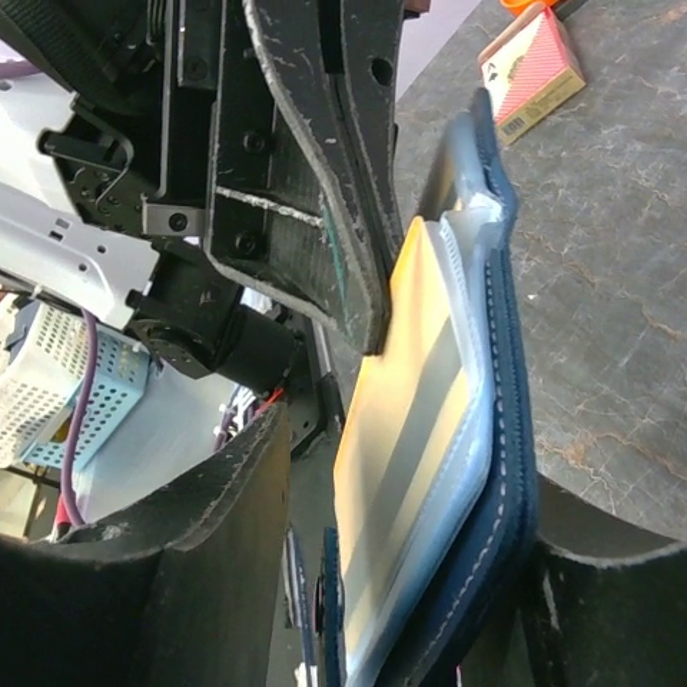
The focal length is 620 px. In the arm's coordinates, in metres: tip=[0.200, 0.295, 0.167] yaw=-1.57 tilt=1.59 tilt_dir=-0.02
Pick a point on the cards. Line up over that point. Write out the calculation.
Cards: pixel (401, 387)
Spot straight below the gripper: (667, 581)
Error right in the picture ~ 0.025 m (measured in the arm's xy plane; from this camera angle, the point appears left of the landing spot)
Error up in the picture ~ -0.012 m (measured in the arm's xy plane; from this camera angle, the point appears above the landing spot)
Picture right, in the arm's axes = (cos(yaw), sin(yaw)) = (cos(-1.57), sin(-1.57)) = (0.001, -1.000)
Picture up, in the arm's axes = (-sin(yaw), cos(yaw)) = (1.000, 0.001)
Move = error right * picture right + error up * picture up = 0.025 * (0.001, -1.000) + (-0.012) * (1.000, 0.001) = (-0.012, -0.025) m
Target = tip + move = (0.200, 0.295) + (-0.012, -0.025) = (0.188, 0.270) m
Length of the move = sqrt((-0.012)**2 + (-0.025)**2) = 0.028 m
Lined up to begin with (within 0.02 m)? 0.028 >= 0.02, so no
